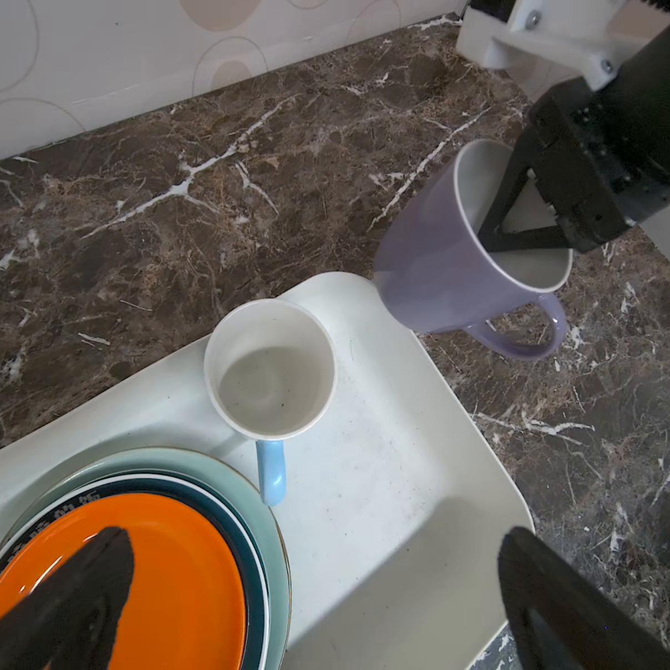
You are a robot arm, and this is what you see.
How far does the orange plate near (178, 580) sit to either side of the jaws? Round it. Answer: Left by 0.09 m.
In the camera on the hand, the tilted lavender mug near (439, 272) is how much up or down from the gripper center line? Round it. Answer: Up by 0.02 m.
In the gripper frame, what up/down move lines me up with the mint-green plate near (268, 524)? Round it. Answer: Down by 0.15 m.
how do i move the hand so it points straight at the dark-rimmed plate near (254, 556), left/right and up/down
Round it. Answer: Left by 0.04 m; down by 0.16 m.
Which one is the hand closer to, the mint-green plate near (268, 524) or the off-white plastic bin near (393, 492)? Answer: The mint-green plate.
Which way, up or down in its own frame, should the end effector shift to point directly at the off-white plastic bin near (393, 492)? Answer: Down.
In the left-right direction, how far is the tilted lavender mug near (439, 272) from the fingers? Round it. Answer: Right by 0.07 m.
